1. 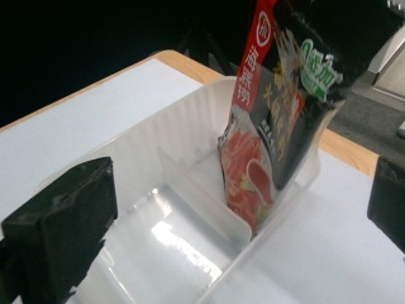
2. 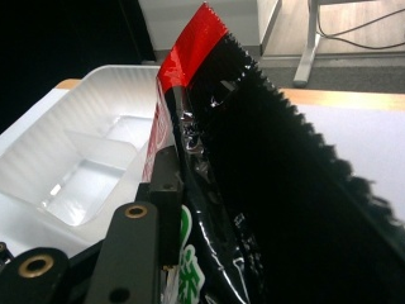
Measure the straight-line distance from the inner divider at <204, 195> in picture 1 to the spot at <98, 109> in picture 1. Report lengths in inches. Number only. 10.6
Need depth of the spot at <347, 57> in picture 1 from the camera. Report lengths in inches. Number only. 4.9
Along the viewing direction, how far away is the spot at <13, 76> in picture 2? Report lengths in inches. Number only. 38.1
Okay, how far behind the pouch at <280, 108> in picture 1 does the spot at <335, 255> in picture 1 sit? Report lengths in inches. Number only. 2.2
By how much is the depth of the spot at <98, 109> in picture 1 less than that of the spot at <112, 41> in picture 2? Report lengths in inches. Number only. 36.2
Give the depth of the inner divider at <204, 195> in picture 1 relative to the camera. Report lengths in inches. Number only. 9.9
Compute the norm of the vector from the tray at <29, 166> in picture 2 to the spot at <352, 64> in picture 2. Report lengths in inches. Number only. 62.3
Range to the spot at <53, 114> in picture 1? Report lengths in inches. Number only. 17.0
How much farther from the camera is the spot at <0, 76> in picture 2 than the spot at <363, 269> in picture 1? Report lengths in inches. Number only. 26.7
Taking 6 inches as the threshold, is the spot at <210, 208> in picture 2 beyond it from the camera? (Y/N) N.
